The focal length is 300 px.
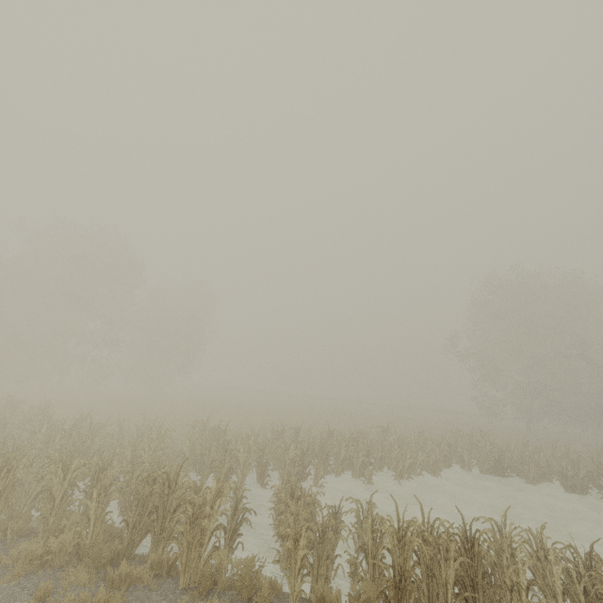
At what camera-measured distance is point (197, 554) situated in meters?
6.02

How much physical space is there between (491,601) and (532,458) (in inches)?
545

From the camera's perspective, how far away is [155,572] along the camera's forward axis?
6289 millimetres

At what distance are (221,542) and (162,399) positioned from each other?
1117 inches

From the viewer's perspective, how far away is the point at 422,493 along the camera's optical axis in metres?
14.3

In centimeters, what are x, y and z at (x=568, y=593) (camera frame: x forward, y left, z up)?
(618, -548, -598)

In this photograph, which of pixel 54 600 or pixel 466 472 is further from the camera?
pixel 466 472

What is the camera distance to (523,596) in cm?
577

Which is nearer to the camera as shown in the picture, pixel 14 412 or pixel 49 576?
pixel 49 576

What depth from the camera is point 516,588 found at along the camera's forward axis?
588 cm

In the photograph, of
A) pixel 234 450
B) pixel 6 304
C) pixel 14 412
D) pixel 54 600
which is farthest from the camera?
pixel 6 304

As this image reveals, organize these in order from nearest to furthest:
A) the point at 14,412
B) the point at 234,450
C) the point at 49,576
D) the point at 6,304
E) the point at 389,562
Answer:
the point at 49,576 → the point at 389,562 → the point at 234,450 → the point at 14,412 → the point at 6,304

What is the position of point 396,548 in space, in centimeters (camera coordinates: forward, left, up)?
(588, -185, -482)

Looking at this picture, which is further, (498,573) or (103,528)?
(103,528)

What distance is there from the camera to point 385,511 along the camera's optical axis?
12008 mm

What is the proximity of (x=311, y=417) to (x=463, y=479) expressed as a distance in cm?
1518

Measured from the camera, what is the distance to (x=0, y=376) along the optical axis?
31188 millimetres

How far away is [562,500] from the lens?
14.9 meters
